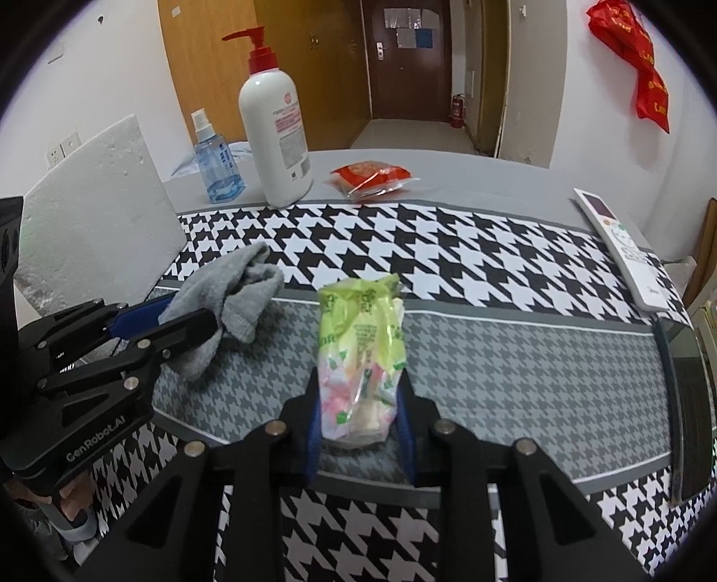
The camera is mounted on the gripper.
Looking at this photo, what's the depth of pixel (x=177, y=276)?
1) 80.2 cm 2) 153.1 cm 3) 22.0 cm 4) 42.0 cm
3

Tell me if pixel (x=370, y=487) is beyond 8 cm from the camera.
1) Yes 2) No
1

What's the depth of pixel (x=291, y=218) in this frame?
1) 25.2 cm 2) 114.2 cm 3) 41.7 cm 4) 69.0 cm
1

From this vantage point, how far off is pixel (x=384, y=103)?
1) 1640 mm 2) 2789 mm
2

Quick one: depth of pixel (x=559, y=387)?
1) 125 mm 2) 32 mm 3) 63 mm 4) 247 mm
1

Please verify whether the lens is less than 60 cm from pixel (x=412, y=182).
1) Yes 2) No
1

